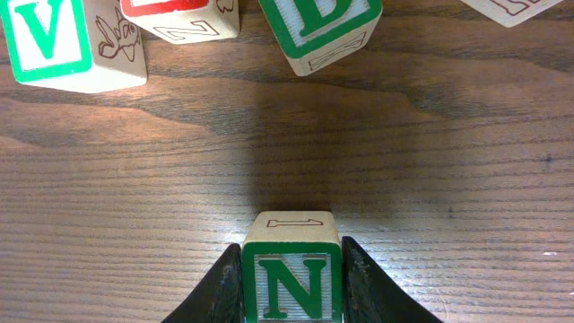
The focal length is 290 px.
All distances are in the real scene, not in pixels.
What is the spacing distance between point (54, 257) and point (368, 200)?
5.87 inches

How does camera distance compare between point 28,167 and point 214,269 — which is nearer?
point 214,269

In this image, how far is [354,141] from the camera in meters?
0.114

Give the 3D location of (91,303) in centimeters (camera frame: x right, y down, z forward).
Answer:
(-9.3, 6.9, 13.9)

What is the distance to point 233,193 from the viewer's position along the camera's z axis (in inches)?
4.83

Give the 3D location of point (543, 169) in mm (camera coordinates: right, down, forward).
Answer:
(95, 3, 105)

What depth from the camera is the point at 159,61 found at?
0.397 feet

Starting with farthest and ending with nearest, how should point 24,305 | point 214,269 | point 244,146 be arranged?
point 24,305 → point 244,146 → point 214,269

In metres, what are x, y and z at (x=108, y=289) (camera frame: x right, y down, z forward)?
(-0.083, 0.061, 0.136)

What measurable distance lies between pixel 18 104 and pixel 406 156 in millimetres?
172

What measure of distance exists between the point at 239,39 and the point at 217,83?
0.064 ft

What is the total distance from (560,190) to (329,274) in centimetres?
9.3

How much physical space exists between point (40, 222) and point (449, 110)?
18.7 centimetres

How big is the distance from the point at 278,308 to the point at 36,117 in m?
0.137

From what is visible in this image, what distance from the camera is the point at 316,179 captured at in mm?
117

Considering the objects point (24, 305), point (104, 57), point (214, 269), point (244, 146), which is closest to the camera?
point (214, 269)

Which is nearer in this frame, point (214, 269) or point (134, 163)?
point (214, 269)

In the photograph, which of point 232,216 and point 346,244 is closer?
point 346,244

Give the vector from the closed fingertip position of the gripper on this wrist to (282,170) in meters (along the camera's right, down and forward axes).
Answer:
(-0.001, -0.031, 0.024)

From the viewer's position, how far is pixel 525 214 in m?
0.108

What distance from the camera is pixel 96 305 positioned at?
138 millimetres

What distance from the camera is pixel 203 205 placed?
0.125 metres

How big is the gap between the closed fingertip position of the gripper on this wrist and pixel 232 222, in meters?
0.038

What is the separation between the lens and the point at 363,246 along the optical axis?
0.386ft

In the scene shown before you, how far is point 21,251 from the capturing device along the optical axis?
141mm

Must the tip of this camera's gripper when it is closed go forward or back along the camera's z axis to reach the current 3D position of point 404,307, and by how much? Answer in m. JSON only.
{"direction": "back", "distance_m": 0.038}

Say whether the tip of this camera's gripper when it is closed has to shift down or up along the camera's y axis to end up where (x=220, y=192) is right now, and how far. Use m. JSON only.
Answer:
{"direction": "up", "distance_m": 0.021}
